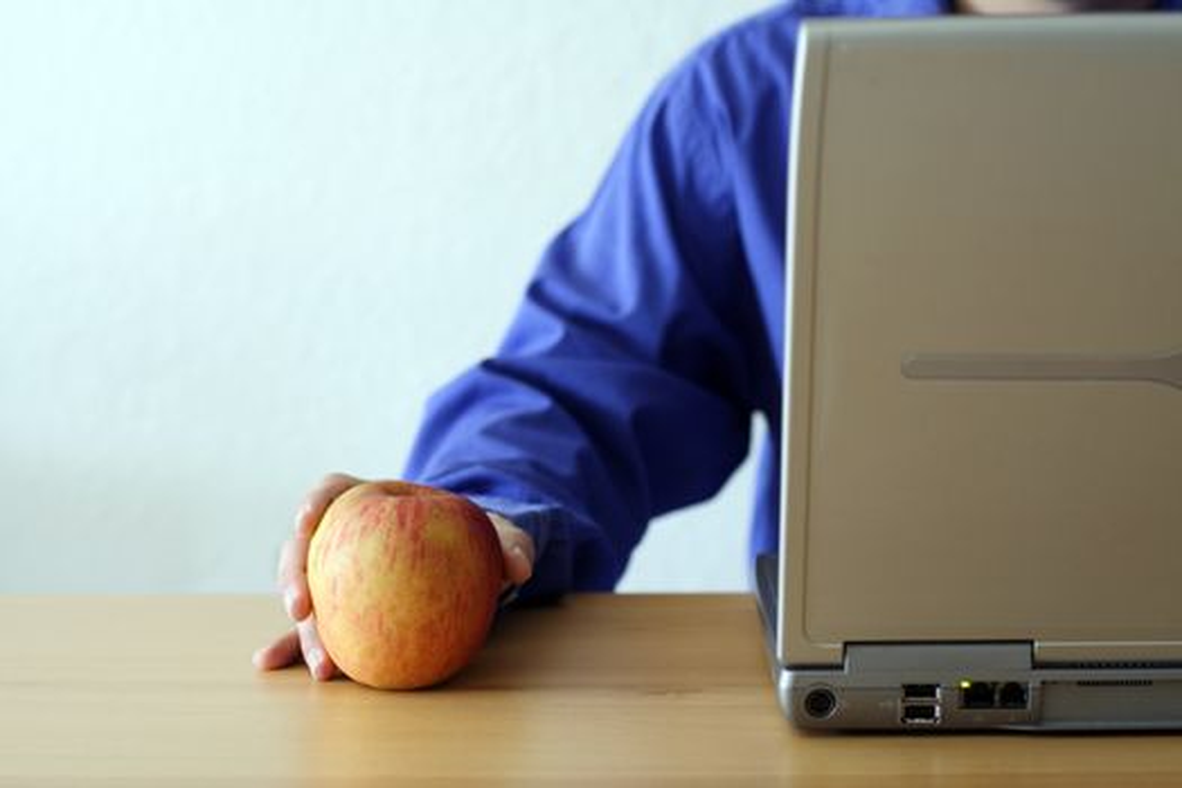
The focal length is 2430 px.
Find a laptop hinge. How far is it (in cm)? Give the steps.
Pixel: (939, 656)
Opposite edges: (845, 658), (1032, 656)
Size in pixels = sqrt((1032 - 845)^2 + (658 - 656)^2) = 187 px
Actual size ≈ 6.8 cm
Distance from the camera = focal length * actual size / size in pixels = 2430 * 6.8 / 187 = 88.4 cm
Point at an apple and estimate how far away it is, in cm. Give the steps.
Pixel: (404, 584)
Opposite edges: (397, 687), (408, 482)
Size in pixels = sqrt((408 - 397)^2 + (687 - 482)^2) = 205 px
Actual size ≈ 8.0 cm
Distance from the camera = focal length * actual size / size in pixels = 2430 * 8.0 / 205 = 94.8 cm
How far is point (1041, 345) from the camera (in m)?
0.840
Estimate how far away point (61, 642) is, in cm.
103.0
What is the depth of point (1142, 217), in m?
0.831
